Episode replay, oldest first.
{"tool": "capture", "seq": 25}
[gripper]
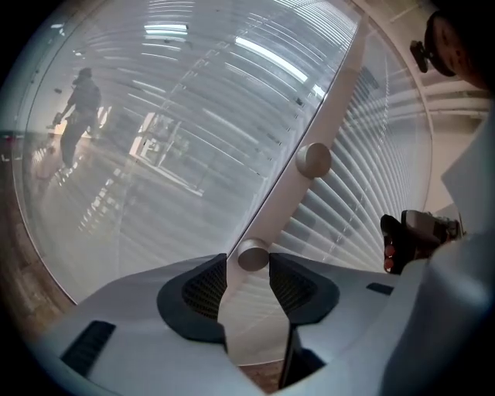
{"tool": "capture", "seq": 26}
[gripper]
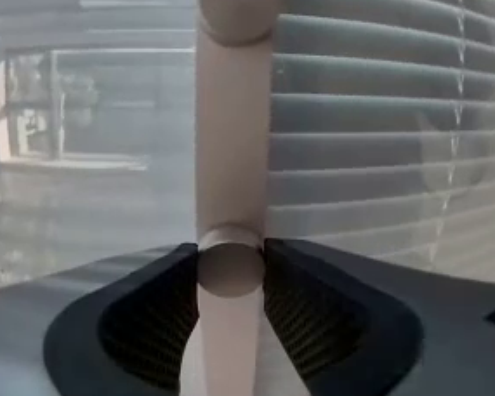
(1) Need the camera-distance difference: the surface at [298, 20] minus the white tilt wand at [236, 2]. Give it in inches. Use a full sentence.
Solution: The range offset of the surface at [298, 20] beyond the white tilt wand at [236, 2] is 1.3 in.
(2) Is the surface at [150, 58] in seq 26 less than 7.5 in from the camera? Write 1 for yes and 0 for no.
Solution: 1
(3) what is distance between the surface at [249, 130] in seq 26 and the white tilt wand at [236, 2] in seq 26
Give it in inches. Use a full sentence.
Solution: From the surface at [249, 130] in seq 26 to the white tilt wand at [236, 2] in seq 26 it is 2.0 in.
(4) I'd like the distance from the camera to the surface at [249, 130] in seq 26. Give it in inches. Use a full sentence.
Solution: The distance between the camera and the surface at [249, 130] in seq 26 comes out to 4.0 in.
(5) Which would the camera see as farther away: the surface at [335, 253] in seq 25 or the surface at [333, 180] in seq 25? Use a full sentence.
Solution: Of the surface at [335, 253] in seq 25 and the surface at [333, 180] in seq 25, the one with the larger depth is the surface at [335, 253] in seq 25.
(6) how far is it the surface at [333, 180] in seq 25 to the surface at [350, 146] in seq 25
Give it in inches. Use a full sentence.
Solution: In the real scene, the surface at [333, 180] in seq 25 and the surface at [350, 146] in seq 25 are separated by 2.4 in, point to point.
